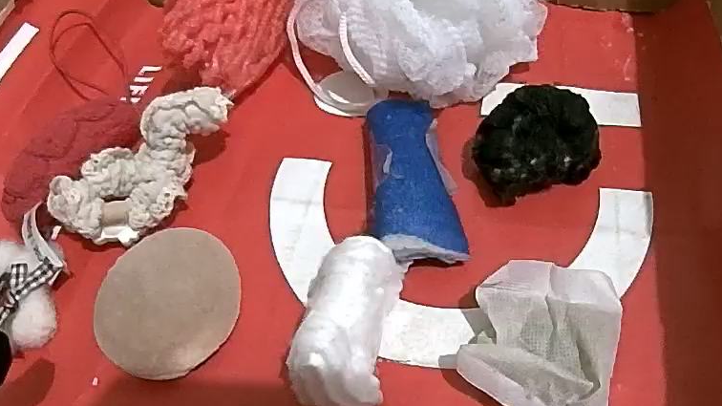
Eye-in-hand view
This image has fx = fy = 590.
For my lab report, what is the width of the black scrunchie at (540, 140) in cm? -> Looks like 4.3 centimetres.
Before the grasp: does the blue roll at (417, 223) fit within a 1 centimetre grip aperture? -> No
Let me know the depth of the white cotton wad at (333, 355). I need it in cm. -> The white cotton wad at (333, 355) sits about 14.5 centimetres away.
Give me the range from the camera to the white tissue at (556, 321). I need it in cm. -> 16.2 centimetres or so.
